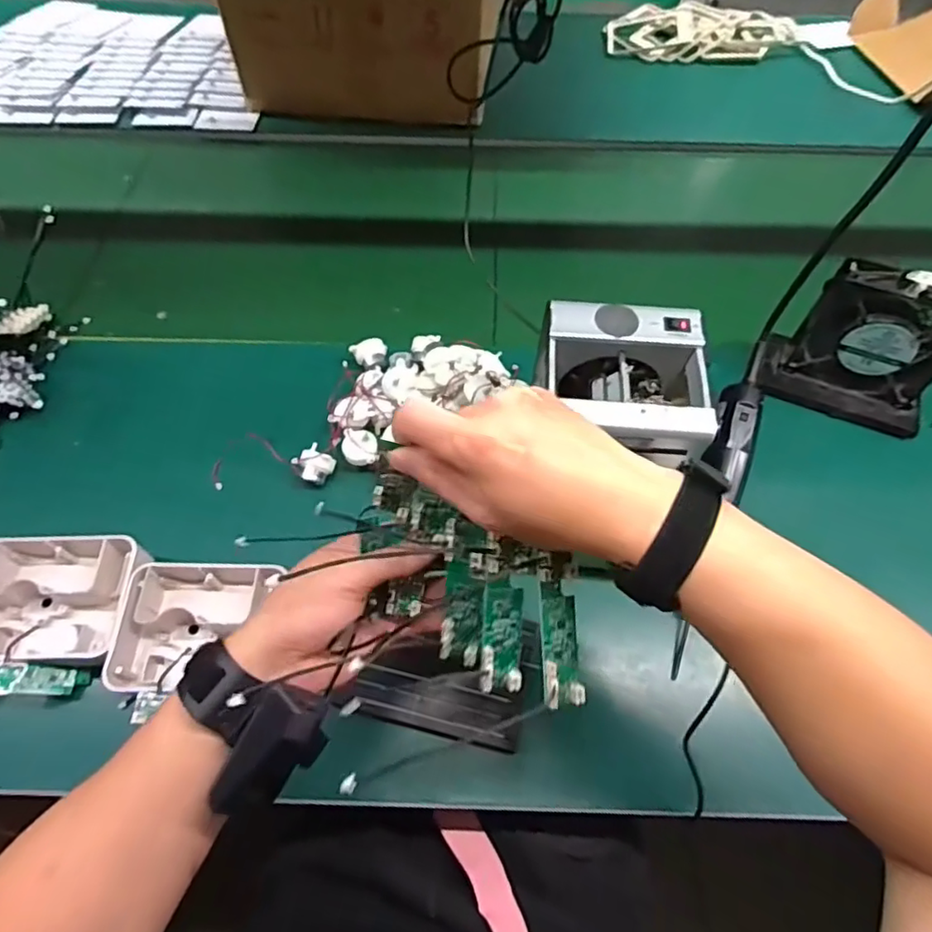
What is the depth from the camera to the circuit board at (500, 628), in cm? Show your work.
Opposite edges: (502, 578), (500, 692)
Physical size parallel to the image plane ≈ 6.5 cm
Size in the image = √((502 − 500)² + (692 − 578)²) = 114 px
Focal length ≈ 590 px
Depth = focal length × physical size ÷ size in the image = 590 × 6.5 ÷ 114 = 33.6 cm
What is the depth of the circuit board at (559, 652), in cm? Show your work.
Opposite edges: (558, 581), (565, 705)
Physical size parallel to the image plane ≈ 7.0 cm
Size in the image = √((565 − 558)² + (705 − 581)²) = 124 px
Depth = focal length × physical size ÷ size in the image = 590 × 7.0 ÷ 124 = 33.3 cm
